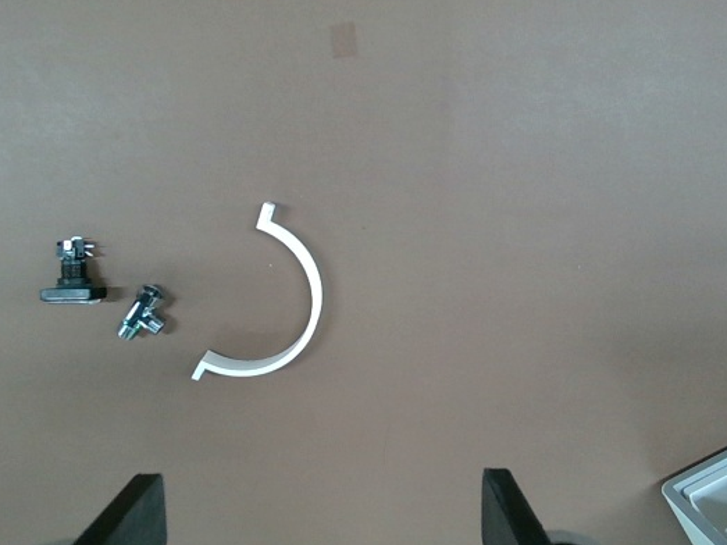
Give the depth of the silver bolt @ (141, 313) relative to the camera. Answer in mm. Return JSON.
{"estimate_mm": 534}
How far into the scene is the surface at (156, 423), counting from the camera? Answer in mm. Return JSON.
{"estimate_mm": 573}
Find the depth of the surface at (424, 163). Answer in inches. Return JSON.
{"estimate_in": 20.4}
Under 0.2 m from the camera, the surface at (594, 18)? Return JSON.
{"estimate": false}
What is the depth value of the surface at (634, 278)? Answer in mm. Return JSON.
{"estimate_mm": 537}
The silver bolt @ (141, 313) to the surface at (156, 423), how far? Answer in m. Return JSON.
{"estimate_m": 0.127}
